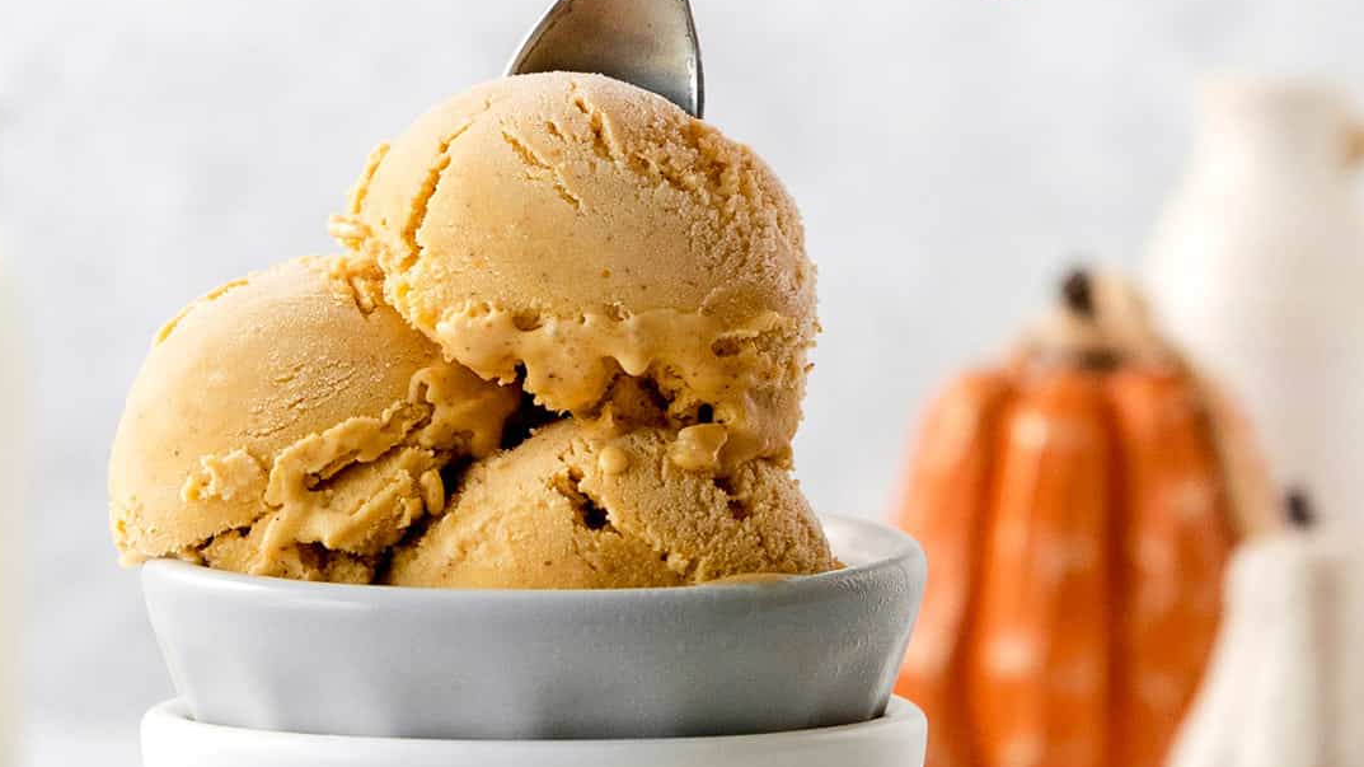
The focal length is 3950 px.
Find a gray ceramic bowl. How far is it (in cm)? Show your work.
Position in the image: (540, 650)
Edges: (167, 660), (903, 645)
Apparent span = sqrt((903 - 167)^2 + (660 - 645)^2) = 736 px
Physical span ≈ 9.3 cm
Depth = focal length * physical span / apparent span = 3950 * 9.3 / 736 = 49.9 cm
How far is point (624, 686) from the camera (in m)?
0.498
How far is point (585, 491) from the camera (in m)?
0.519
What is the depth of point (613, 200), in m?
0.522
